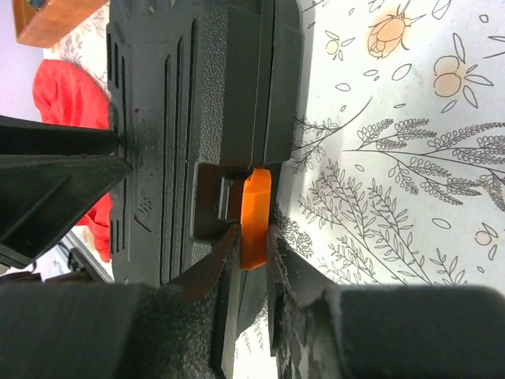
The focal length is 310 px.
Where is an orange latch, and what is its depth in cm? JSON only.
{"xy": [255, 215], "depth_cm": 13.7}
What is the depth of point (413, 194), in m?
0.148
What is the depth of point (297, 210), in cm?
19.9
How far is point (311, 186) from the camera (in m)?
0.189
